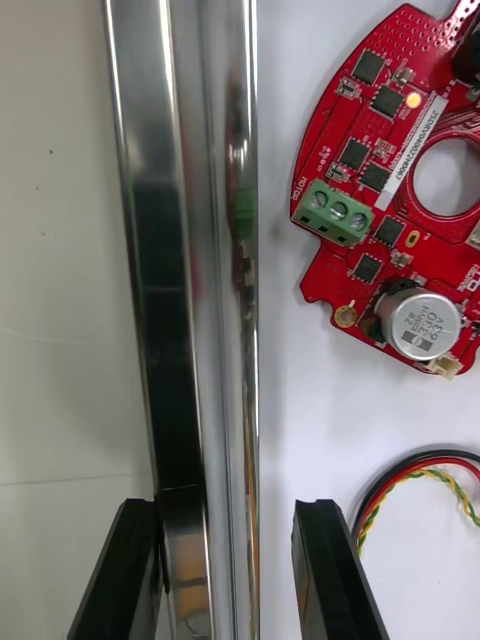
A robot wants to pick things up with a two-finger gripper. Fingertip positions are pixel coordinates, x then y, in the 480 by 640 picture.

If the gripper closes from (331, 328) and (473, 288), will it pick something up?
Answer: Yes

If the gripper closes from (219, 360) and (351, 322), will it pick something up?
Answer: No

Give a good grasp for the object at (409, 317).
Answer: [[355, 377], [450, 248]]

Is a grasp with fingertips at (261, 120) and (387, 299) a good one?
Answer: No

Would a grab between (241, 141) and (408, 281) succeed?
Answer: No

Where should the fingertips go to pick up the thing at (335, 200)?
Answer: [[294, 273], [365, 152]]

